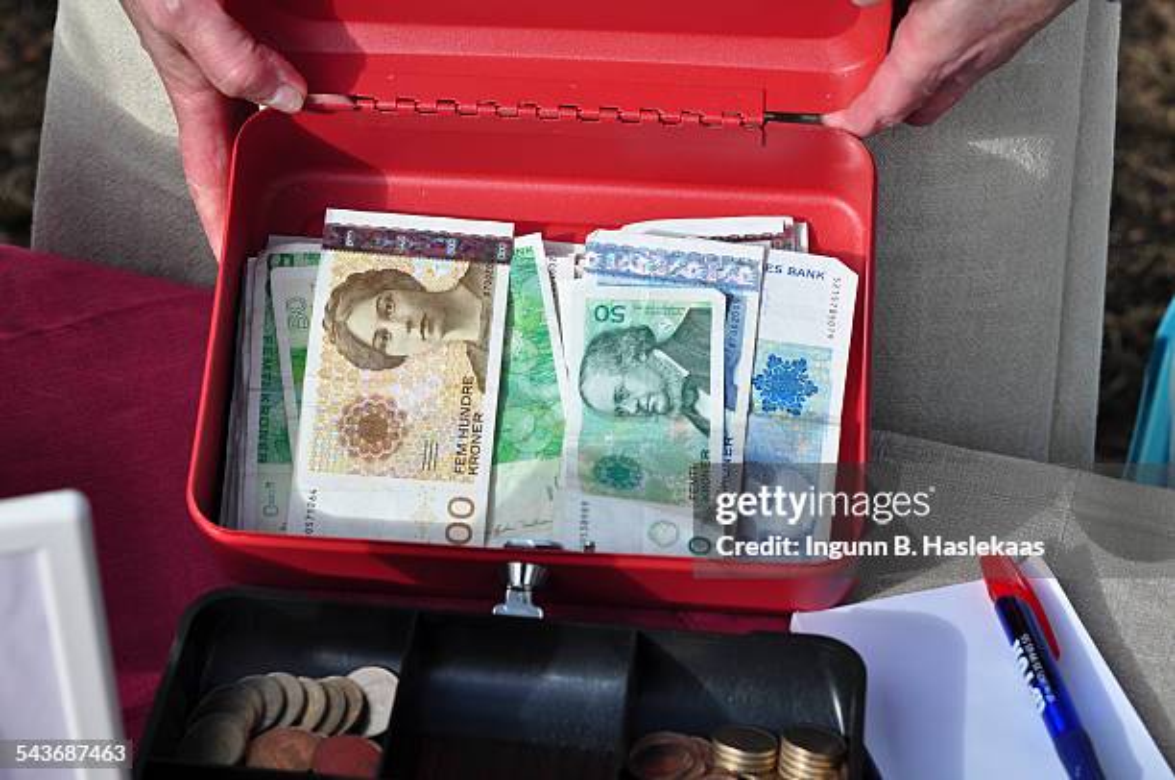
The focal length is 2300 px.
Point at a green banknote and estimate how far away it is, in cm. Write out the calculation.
Location: (527, 408)
Endpoints: (523, 535), (534, 235)
Span in pixels = √((534 - 523)² + (535 - 235)²) = 300 px
Actual span ≈ 12.7 cm
Distance from the camera = focal length · actual span / span in pixels = 2300 · 12.7 / 300 = 97.4 cm
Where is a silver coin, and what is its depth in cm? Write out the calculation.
Location: (375, 698)
Endpoints: (375, 667), (375, 734)
Span in pixels = 734 - 667 = 67 px
Actual span ≈ 2.4 cm
Distance from the camera = focal length · actual span / span in pixels = 2300 · 2.4 / 67 = 82.4 cm
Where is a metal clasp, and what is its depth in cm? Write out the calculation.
Location: (525, 583)
Endpoints: (515, 615), (534, 542)
Span in pixels = √((534 - 515)² + (615 - 542)²) = 75 px
Actual span ≈ 2.8 cm
Distance from the camera = focal length · actual span / span in pixels = 2300 · 2.8 / 75 = 85.9 cm
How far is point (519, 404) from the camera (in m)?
0.979
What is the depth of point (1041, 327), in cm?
107.7
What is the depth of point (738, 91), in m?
0.986
